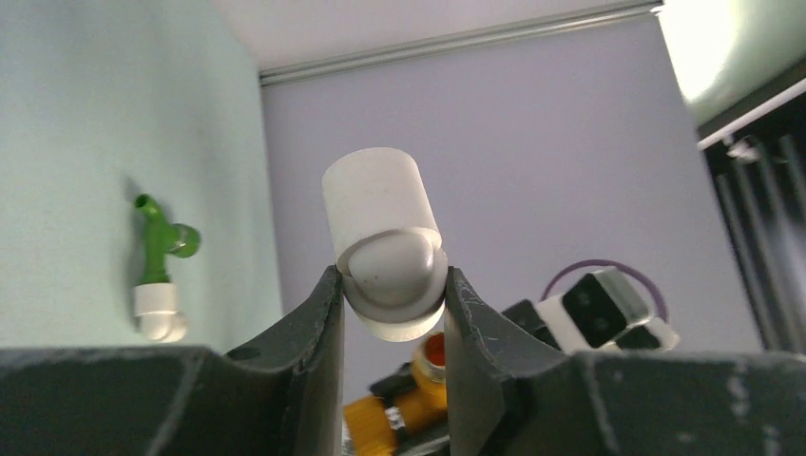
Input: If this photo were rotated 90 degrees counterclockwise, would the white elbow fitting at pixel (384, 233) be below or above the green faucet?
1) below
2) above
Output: 2) above
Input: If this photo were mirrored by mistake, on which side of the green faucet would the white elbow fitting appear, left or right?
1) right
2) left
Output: 2) left
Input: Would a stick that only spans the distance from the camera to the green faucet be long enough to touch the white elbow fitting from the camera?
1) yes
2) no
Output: 1) yes
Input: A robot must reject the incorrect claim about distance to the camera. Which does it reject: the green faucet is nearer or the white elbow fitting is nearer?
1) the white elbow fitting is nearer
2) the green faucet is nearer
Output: 2) the green faucet is nearer
